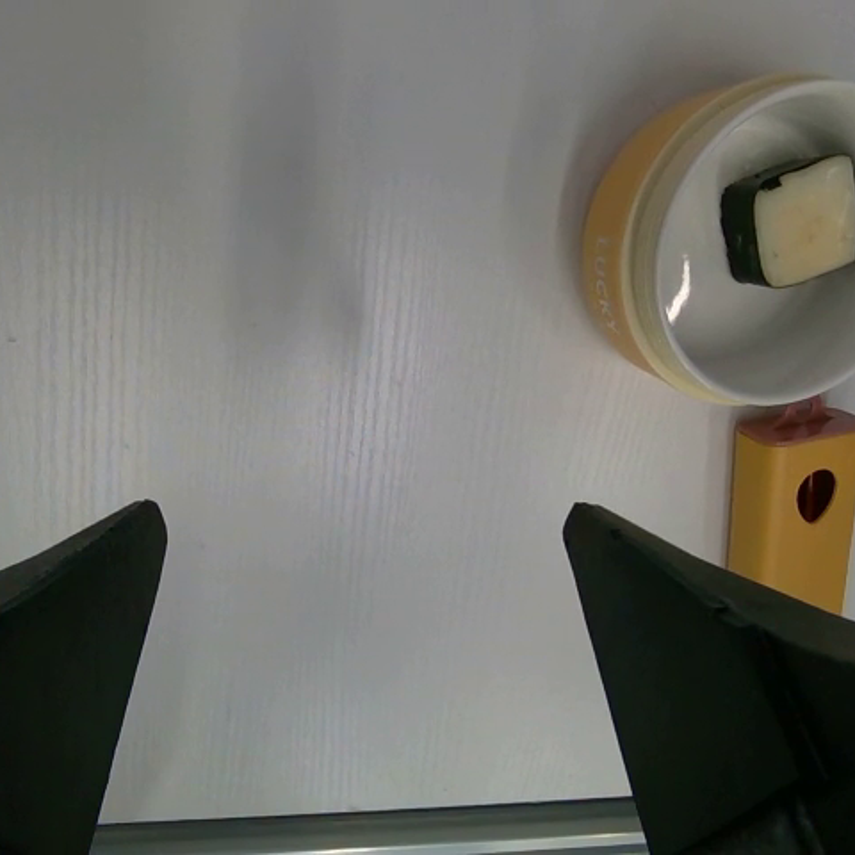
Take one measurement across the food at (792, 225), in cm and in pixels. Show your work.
Physical size ~ 4.4 cm
Opposite edges: (781, 165), (803, 280)
Size in the image = sqrt((803 - 781)**2 + (280 - 165)**2) = 117 px
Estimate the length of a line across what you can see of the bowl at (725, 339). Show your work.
Physical size ~ 11.1 cm
Opposite edges: (760, 79), (760, 403)
Size in the image = 403 - 79 = 324 px
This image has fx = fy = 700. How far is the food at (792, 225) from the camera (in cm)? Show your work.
Depth = focal length * physical size / size in the image = 700 * 4.4 / 117 = 26.3 cm
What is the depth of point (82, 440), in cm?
27.2
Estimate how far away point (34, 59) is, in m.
0.228
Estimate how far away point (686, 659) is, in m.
0.096
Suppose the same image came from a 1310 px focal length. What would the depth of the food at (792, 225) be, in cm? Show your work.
Depth = focal length * physical size / size in the image = 1310 * 4.4 / 117 = 49.3 cm
